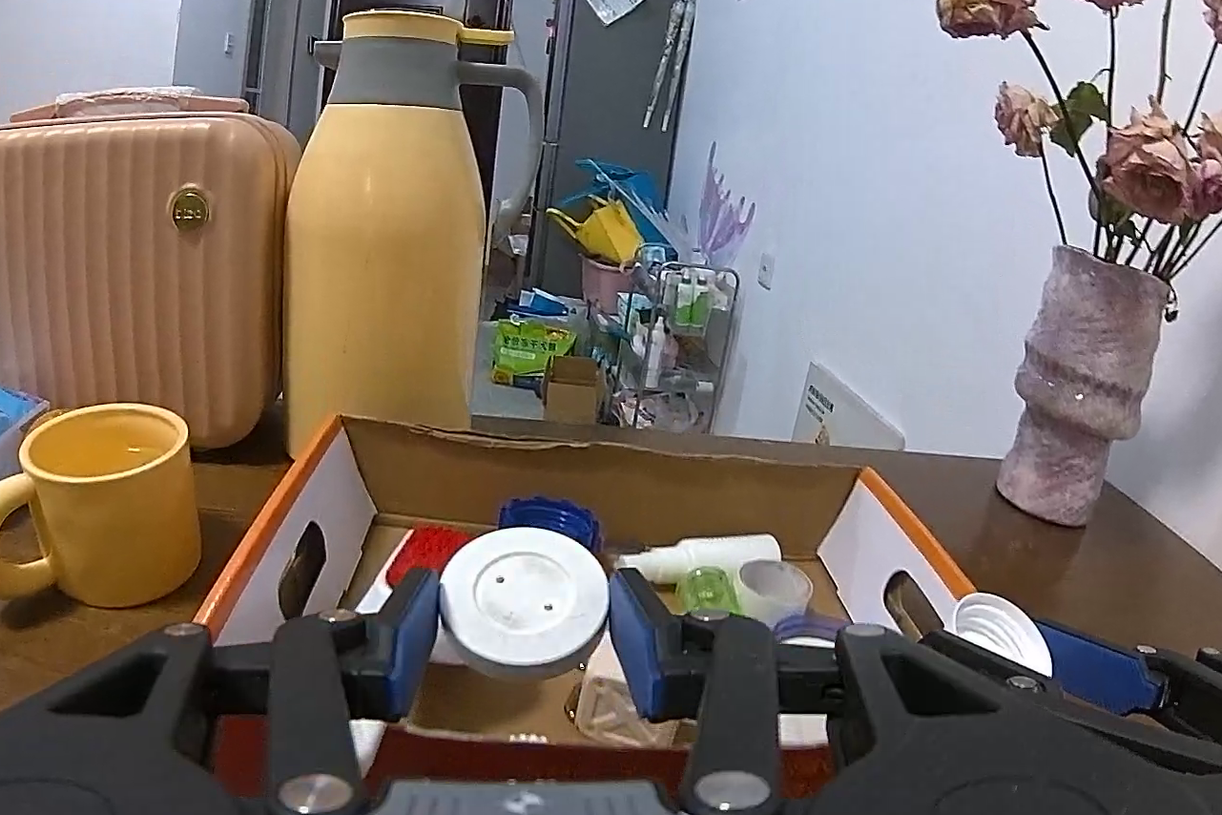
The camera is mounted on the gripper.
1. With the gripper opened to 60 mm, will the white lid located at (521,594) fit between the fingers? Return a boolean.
True
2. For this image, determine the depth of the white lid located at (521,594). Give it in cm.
13 cm.
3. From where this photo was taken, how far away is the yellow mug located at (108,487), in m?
0.29 m.
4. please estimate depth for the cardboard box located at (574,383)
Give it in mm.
2205 mm.
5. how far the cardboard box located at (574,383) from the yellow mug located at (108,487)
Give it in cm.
195 cm.
